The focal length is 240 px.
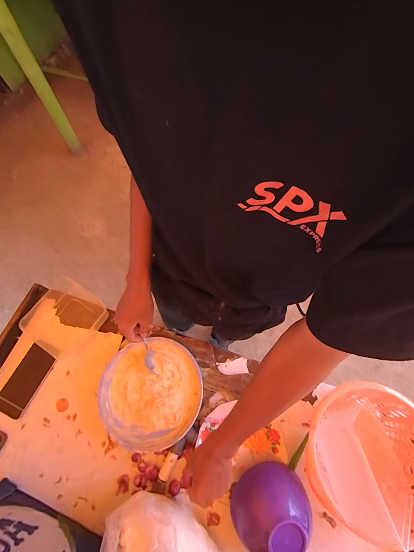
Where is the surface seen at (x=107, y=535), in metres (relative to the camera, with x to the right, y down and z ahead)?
(-0.164, 0.428, 0.394)

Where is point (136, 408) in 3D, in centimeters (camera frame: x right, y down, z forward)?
(-15.6, 29.2, 52.8)

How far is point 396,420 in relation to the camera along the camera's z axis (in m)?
0.52

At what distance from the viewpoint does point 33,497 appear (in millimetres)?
487

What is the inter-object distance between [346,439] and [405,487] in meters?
0.11

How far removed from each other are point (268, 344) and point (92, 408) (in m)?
0.92

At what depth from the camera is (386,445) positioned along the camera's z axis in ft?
1.65

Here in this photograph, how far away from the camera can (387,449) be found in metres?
0.50

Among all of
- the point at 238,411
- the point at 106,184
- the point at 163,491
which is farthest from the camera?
the point at 106,184

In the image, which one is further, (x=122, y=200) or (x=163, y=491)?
(x=122, y=200)

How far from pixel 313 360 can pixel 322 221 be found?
0.17 metres

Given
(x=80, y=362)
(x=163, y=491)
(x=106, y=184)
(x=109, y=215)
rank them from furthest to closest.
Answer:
(x=106, y=184), (x=109, y=215), (x=80, y=362), (x=163, y=491)

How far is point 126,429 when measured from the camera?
20.00 inches

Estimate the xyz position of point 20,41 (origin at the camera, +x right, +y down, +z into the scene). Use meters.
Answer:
(-0.989, -1.241, 1.269)

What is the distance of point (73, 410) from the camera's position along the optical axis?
551 millimetres

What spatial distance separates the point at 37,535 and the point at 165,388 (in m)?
0.31

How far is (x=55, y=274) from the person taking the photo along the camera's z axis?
1.51 meters

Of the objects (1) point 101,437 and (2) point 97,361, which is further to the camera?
(2) point 97,361

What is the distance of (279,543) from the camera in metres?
0.39

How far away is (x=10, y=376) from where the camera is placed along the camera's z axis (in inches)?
22.50

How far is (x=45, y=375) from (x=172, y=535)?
0.42 m

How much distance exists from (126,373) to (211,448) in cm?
26.3

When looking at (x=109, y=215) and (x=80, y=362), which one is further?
(x=109, y=215)
